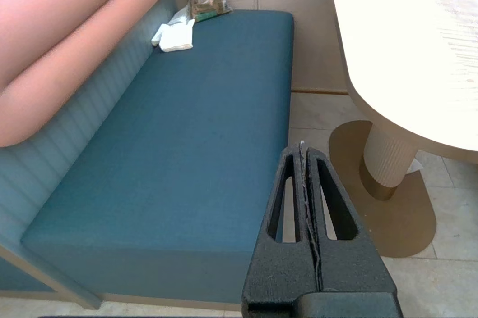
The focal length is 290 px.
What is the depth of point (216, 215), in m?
0.626
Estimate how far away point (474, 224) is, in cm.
112.9
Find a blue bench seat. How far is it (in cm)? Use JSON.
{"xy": [187, 135], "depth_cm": 79.1}
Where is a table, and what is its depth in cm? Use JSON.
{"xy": [435, 67], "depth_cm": 46.7}
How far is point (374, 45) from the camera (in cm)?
51.3
